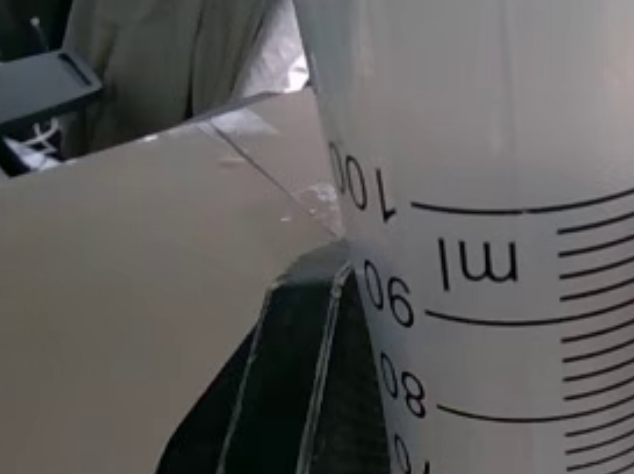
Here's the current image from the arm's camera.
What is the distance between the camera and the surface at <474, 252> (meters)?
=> Its depth is about 0.07 meters.
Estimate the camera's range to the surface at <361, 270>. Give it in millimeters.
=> 84 millimeters or so.
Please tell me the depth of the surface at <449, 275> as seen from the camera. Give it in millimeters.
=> Maybe 75 millimeters.
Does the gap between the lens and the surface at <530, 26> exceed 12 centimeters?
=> No.
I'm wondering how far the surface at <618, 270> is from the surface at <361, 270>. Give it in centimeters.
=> About 2 centimeters apart.
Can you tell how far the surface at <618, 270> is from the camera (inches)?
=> Roughly 3 inches.
